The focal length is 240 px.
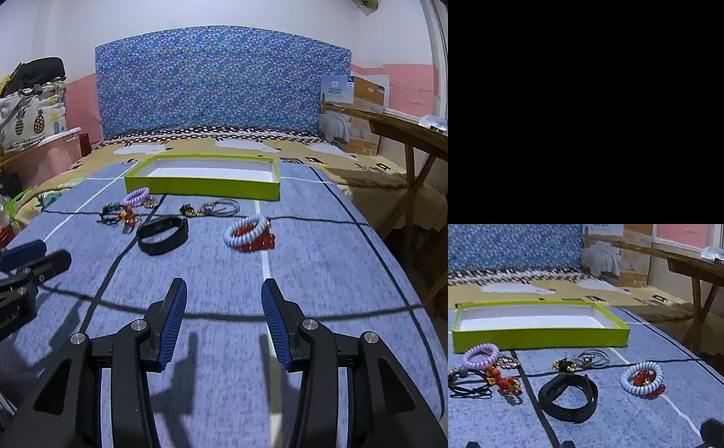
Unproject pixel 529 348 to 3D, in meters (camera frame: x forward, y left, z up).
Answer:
(0.338, 0.082, -0.018)

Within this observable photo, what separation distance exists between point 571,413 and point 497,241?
4.729 feet

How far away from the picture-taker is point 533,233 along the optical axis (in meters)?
1.472

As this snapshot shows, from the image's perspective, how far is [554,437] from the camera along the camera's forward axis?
7.20 inches

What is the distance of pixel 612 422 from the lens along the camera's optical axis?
218 mm

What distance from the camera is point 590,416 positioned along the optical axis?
0.219 meters

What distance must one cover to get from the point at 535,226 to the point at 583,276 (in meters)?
0.468

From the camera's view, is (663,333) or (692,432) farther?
(663,333)

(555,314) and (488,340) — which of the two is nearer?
(488,340)

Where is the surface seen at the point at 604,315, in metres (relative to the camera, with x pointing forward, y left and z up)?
(0.480, -0.038, 0.041)

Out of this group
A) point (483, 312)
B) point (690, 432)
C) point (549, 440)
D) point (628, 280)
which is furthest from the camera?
point (628, 280)

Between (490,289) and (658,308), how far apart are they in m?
0.757

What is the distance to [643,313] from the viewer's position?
891mm

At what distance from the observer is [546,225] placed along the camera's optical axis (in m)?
1.495

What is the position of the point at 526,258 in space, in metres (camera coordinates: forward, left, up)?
(1.510, 0.369, 0.536)

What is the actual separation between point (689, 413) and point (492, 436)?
0.220m

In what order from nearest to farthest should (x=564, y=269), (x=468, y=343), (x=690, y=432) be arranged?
1. (x=690, y=432)
2. (x=468, y=343)
3. (x=564, y=269)

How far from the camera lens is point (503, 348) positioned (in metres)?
0.320

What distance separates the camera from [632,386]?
10.64 inches

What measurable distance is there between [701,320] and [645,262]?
2.417 feet

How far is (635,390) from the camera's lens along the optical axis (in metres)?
0.266

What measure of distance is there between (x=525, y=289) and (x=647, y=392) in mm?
925

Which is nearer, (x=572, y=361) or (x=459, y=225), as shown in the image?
(x=572, y=361)
